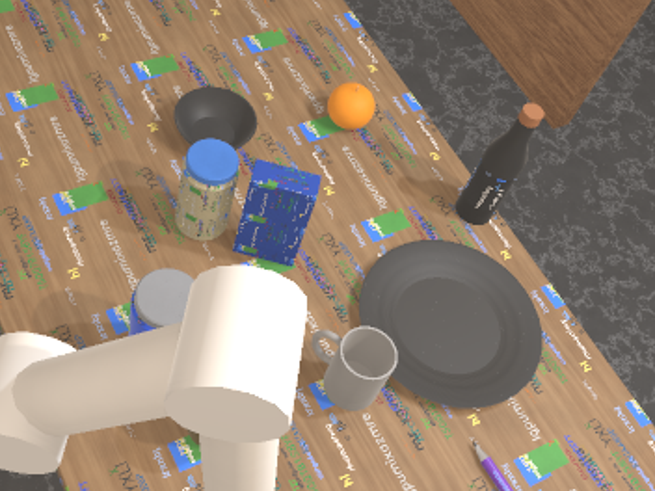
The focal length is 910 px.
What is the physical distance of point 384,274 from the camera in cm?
130.6

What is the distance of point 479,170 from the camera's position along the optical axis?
1.338m

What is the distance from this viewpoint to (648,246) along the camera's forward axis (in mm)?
2348

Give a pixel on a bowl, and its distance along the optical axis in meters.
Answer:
(214, 116), 1.411 meters

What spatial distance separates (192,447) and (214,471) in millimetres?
427

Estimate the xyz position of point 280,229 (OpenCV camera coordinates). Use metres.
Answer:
(-0.064, -0.022, 1.225)

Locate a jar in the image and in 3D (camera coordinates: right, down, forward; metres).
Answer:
(207, 188), at (-0.157, -0.074, 1.180)

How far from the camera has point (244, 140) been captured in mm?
1373

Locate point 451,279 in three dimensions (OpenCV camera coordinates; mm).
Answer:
(181, 50, 1339)

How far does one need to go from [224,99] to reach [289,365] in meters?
0.895

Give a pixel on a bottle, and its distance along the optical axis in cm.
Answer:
(497, 168), 130.4 cm

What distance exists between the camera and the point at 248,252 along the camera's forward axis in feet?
4.201

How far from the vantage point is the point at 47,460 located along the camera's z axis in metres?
0.712

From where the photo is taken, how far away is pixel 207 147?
1193 mm

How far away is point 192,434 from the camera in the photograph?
1.096 metres

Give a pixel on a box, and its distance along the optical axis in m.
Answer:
(276,212), 1.196 m
